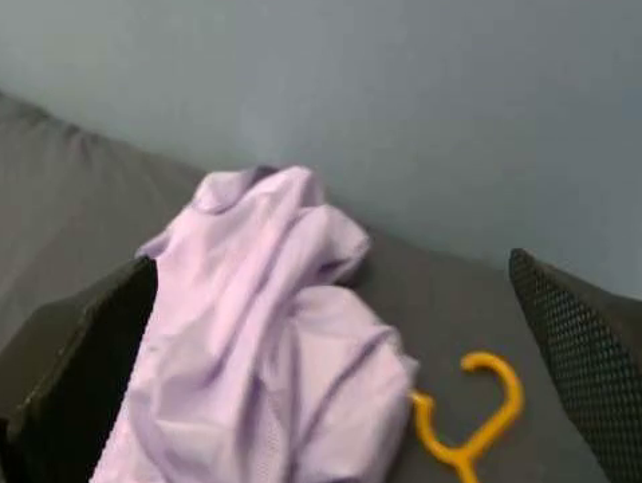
Q1. Depth of the spot at pixel (440, 93) from the viewer?
a. 224.5 centimeters
b. 51.1 centimeters
c. 107.1 centimeters
A1. b.

Q2. Is the spot at pixel (552, 482) less than 27 centimeters away from where the picture was taken?
a. No
b. Yes
A2. a.

Q3. Can you tell how far the spot at pixel (331, 455) is from the camera?
a. 30.5 centimeters
b. 58.3 centimeters
c. 111.6 centimeters
d. 213.4 centimeters
A3. a.

Q4. what is distance of the spot at pixel (550, 285) to the camera
a. 10.6 centimeters
b. 18.1 centimeters
c. 6.2 centimeters
A4. a.

Q5. Measure the straight-line distance from the spot at pixel (271, 220) to the spot at pixel (552, 482).
a. 31.0 centimeters
b. 21.2 centimeters
A5. a.

